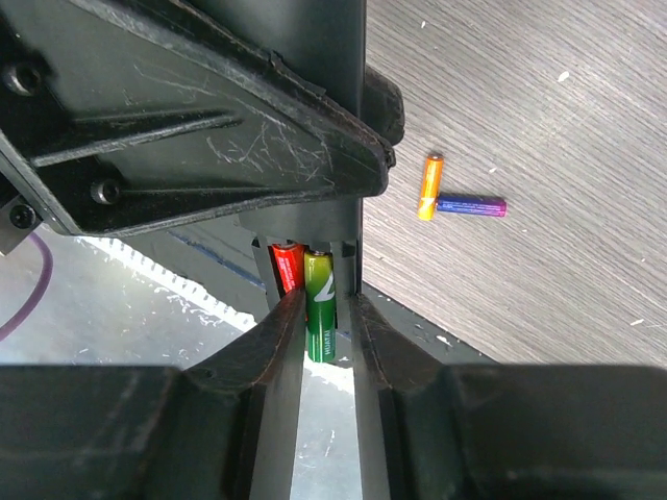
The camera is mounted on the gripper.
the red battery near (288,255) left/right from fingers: Left by 0.012 m
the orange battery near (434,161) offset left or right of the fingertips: Right by 0.063 m
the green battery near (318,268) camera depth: 0.135 m
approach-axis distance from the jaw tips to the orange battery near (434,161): 0.120 m
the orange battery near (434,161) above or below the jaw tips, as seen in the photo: Above
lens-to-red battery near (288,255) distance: 0.133 m
